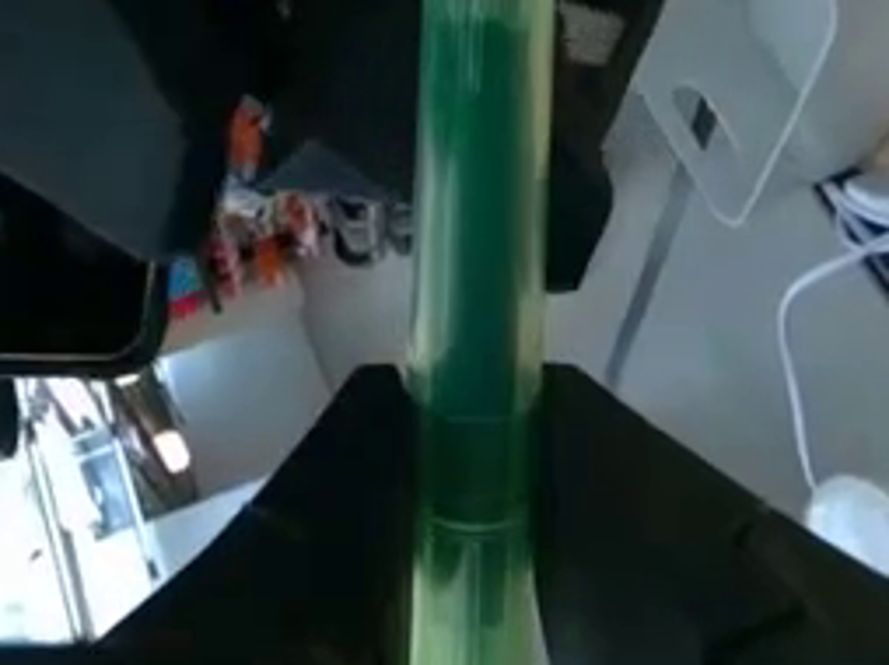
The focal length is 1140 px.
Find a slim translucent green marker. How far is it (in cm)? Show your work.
Pixel: (491, 8)
Edge pixels: (407, 375), (540, 380)
Span in pixels = √((540 − 407)² + (380 − 375)²) = 133 px
Real span ≈ 1.1 cm
Distance = focal length × real span / span in pixels = 1140 × 1.1 / 133 = 9.4 cm
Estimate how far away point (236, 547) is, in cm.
7.0
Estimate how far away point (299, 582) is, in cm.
6.5
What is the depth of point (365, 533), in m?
0.072
